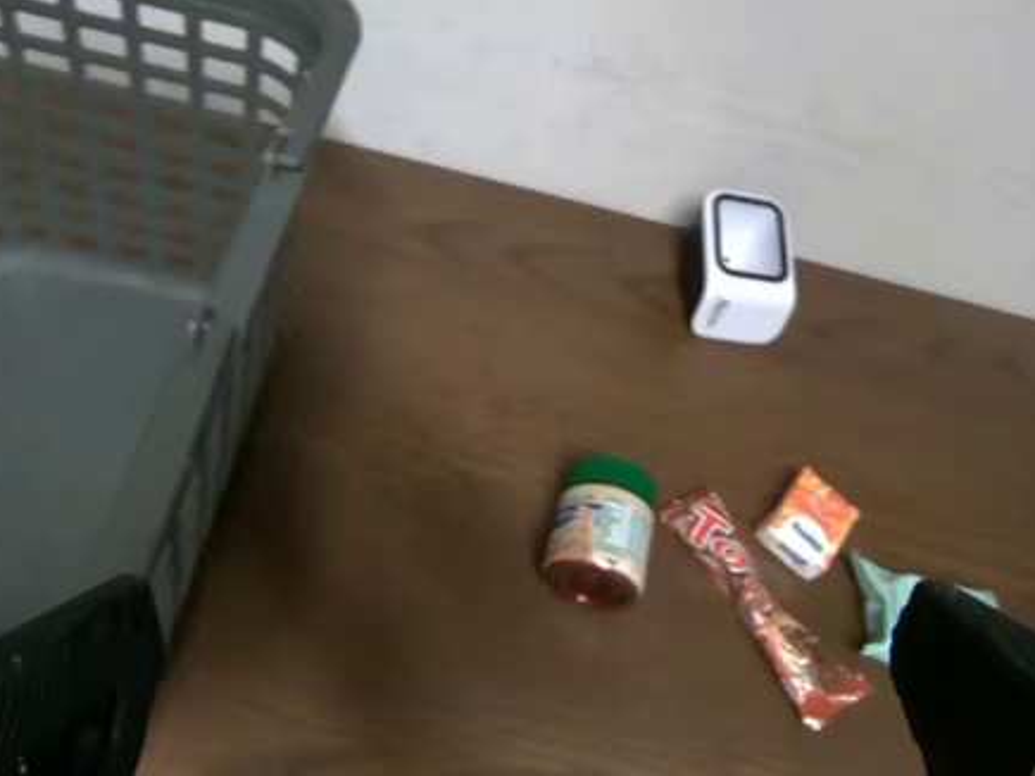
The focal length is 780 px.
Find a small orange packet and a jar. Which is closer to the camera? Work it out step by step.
Small orange packet: at (805, 529), depth ≈ 57.0 cm
Jar: at (603, 524), depth ≈ 49.3 cm
Comparison: 49.3 < 57.0
Answer: jar
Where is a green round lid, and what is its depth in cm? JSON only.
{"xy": [615, 470], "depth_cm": 52.4}
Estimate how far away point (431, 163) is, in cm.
78.5
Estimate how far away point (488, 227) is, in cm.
74.4
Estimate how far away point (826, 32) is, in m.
0.652
